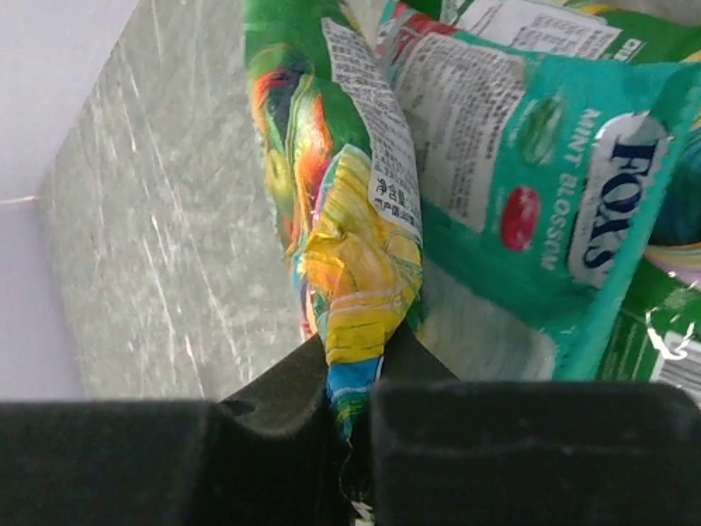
How far off is point (677, 249) from whoever took this picture?
Answer: 13.6 cm
Camera-to-point (381, 156) range?
Answer: 11.0 cm
Which sits further from the lens, point (339, 266) or point (100, 165)?
Answer: Point (100, 165)
